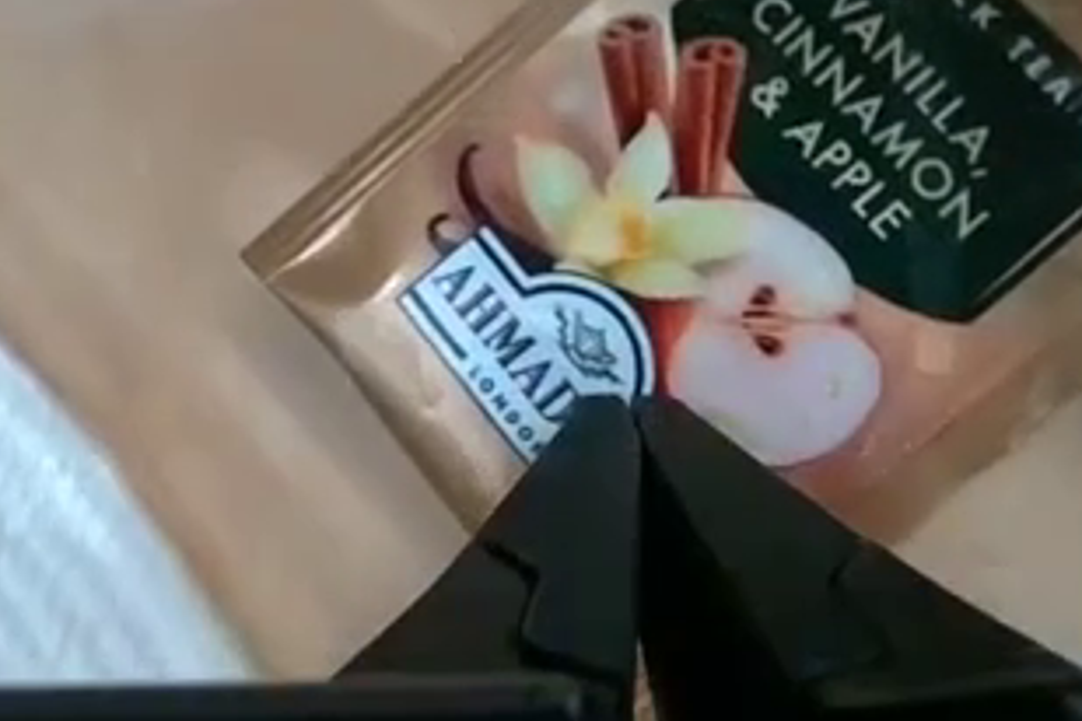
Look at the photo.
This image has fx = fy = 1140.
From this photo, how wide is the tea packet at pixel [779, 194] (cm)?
Around 6.4 cm across.
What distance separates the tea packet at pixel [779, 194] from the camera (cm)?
Maybe 9.6 cm.
